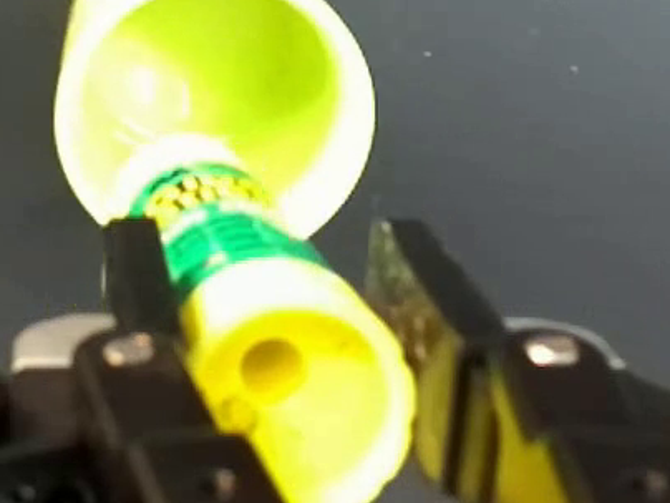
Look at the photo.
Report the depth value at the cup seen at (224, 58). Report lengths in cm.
I'd estimate 38.5 cm.
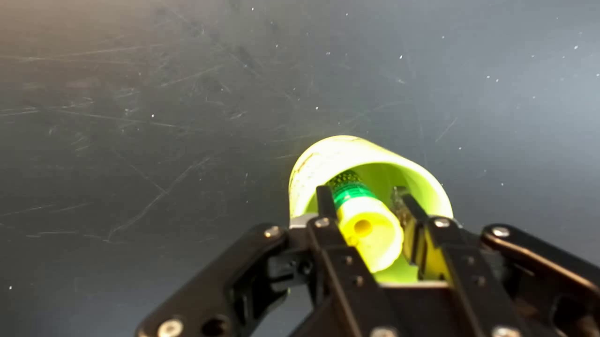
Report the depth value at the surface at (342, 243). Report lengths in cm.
I'd estimate 11.2 cm.
